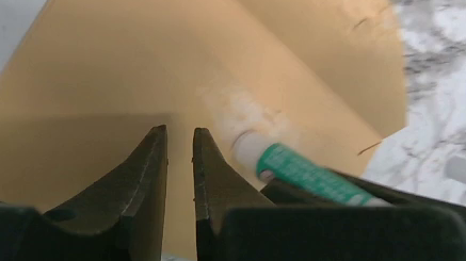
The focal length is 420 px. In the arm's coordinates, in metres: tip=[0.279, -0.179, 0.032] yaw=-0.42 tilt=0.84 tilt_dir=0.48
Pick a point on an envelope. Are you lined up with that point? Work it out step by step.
Envelope: pixel (202, 10)
Spot straight below the gripper: (147, 117)
Offset right in the picture ≈ 0.012 m
Offset up in the picture ≈ 0.044 m
Picture right, in the arm's axes = (cos(yaw), sin(yaw)) = (cos(-0.42), sin(-0.42)) = (0.913, -0.408)
Picture up, in the arm's axes = (-sin(yaw), cos(yaw)) = (0.408, 0.913)
Move = offset right × picture right + offset up × picture up = 0.012 × (0.913, -0.408) + 0.044 × (0.408, 0.913) = (0.029, 0.035) m
Target = tip + move = (0.279, -0.179) + (0.029, 0.035) = (0.308, -0.144) m
Distance to move = √(0.029² + 0.035²) = 0.045 m
Lined up (within 0.02 m)? 0.045 ≥ 0.02, so no
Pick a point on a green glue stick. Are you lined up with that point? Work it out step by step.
Green glue stick: pixel (263, 156)
Spot straight below the gripper: (147, 117)
Offset right in the picture ≈ 0.044 m
Offset up in the picture ≈ -0.020 m
Picture right, in the arm's axes = (cos(yaw), sin(yaw)) = (cos(-0.42), sin(-0.42)) = (0.913, -0.408)
Picture up, in the arm's axes = (-sin(yaw), cos(yaw)) = (0.408, 0.913)
Move = offset right × picture right + offset up × picture up = 0.044 × (0.913, -0.408) + (-0.020) × (0.408, 0.913) = (0.032, -0.036) m
Target = tip + move = (0.279, -0.179) + (0.032, -0.036) = (0.311, -0.215) m
Distance to move = √(0.032² + (-0.036)²) = 0.048 m
Lined up (within 0.02 m)? 0.048 ≥ 0.02, so no
